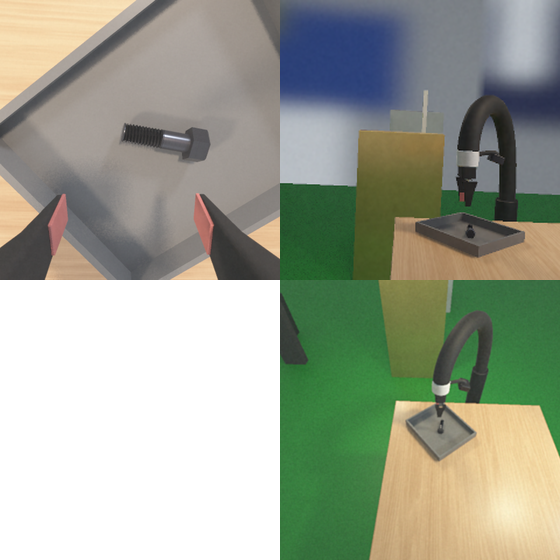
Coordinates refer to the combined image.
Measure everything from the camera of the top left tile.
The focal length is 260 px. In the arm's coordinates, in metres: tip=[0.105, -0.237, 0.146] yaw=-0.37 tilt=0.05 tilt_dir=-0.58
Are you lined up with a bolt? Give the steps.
Bolt: at (171, 140)
Where the gripper would land: (125, 150)
Error right in the image ≈ 0.035 m
Error up in the image ≈ 0.016 m
Image right, in the arm's axes = (cos(yaw), sin(yaw)) = (cos(-0.37), sin(-0.37)) = (0.932, -0.362)
Image up, in the arm's axes = (-sin(yaw), cos(yaw)) = (0.362, 0.932)
Move = error right * image right + error up * image up = 0.035 * (0.932, -0.362) + 0.016 * (0.362, 0.932) = (0.038, 0.002) m
Goal = tip + move = (0.105, -0.237) + (0.038, 0.002) = (0.143, -0.235) m
Length of the move = sqrt(0.038^2 + 0.002^2) = 0.038 m
Lined up (within 0.02 m)? 0.038 >= 0.02, so no
